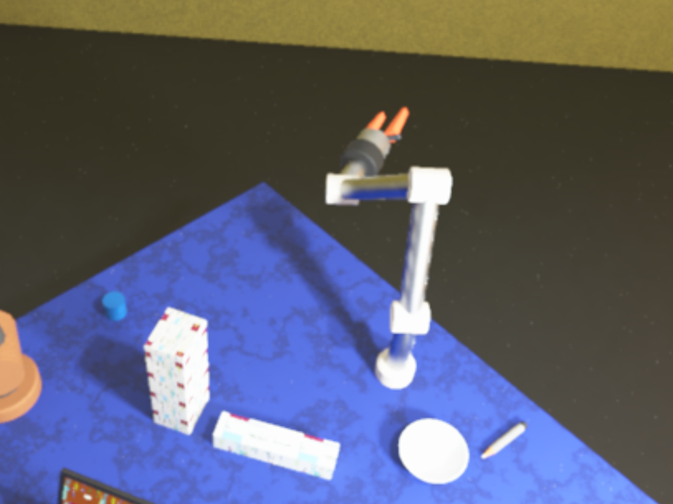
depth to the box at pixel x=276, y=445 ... 127 centimeters.
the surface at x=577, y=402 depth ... 256 centimeters.
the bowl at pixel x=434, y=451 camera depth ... 133 centimeters.
